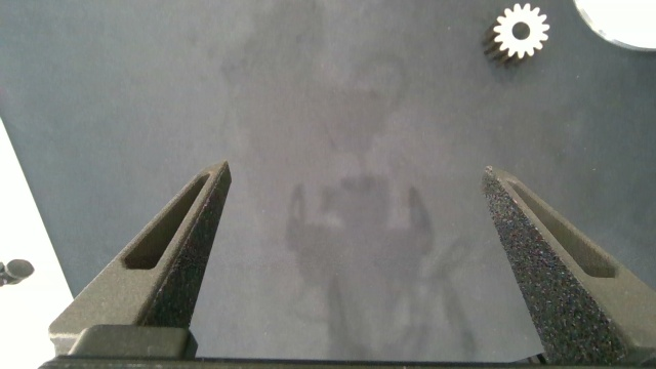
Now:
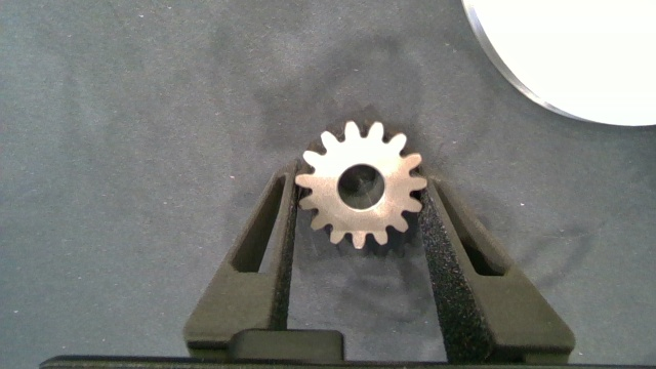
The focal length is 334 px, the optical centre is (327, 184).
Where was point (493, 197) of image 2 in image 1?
[564, 71]
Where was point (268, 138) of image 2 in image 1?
[470, 16]
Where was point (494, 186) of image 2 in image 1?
[565, 66]
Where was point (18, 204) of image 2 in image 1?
[351, 16]
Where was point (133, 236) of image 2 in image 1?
[394, 44]
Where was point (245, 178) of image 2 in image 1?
[454, 31]
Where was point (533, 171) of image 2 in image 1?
[585, 64]
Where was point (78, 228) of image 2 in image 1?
[371, 33]
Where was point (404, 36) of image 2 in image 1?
out of view
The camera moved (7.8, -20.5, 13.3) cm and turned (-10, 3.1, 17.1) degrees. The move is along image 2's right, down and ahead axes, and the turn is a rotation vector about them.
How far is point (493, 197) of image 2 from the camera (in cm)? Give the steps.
Match in image 1: (564, 71)
Lens distortion: small
With the camera's turn undone = (564, 71) rotated by (10, -3.1, -17.1) degrees = (505, -61)
Shift in y = -61 − 197 = -258 px
Pixels from centre = -61 − 184 = -245 px
Depth = (focal length × move down − pixels from centre × move ahead) ÷ shift = (334 × (-20.5) − (-245) × 13.3) ÷ (-258) = (-6847 − (-3258.5)) ÷ (-258) = -3588.5 ÷ (-258) = 13.9 cm
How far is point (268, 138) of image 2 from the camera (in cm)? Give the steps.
Match in image 1: (470, 16)
Lens distortion: small
With the camera's turn undone = (470, 16) rotated by (10, -3.1, -17.1) degrees = (395, -98)
Shift in y = -98 − 138 = -236 px
Pixels from centre = -98 − 184 = -282 px
Depth = (focal length × move down − pixels from centre × move ahead) ÷ shift = (334 × (-20.5) − (-282) × 13.3) ÷ (-236) = (-6847 − (-3750.6)) ÷ (-236) = -3096.4 ÷ (-236) = 13.1 cm
